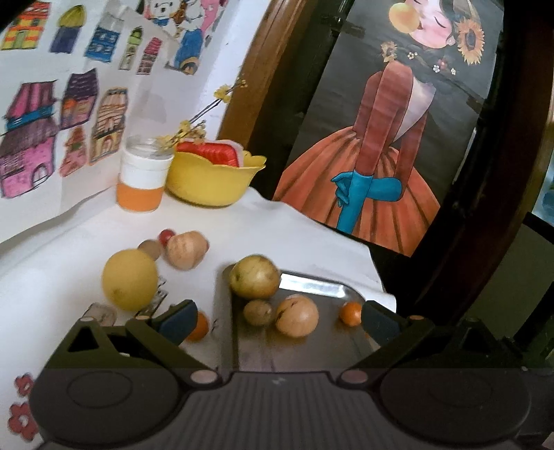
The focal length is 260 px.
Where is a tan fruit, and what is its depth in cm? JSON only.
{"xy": [297, 315], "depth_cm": 25.4}
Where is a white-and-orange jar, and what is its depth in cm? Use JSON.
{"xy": [142, 180], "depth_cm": 33.0}
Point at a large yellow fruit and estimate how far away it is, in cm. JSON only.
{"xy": [129, 279], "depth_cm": 18.7}
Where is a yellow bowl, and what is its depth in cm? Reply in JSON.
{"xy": [211, 183], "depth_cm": 41.1}
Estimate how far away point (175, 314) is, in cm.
11.7
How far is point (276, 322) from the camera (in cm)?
26.0
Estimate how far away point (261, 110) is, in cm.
55.4
